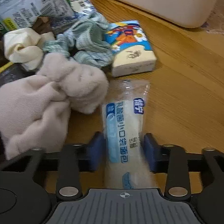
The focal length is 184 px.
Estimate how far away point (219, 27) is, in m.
0.23
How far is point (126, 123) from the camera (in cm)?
14.1
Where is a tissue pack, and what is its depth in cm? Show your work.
Position in the image: (131, 50)
Edge pixels: (112, 51), (150, 43)
Size in pixels = √((150 - 112)² + (51 - 43)²) = 39 px
Real size ≈ 4.0 cm
Distance from the camera = focal length · real size / size in pixels = 184 · 4.0 / 39 = 18.9 cm
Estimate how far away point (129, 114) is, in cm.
14.6
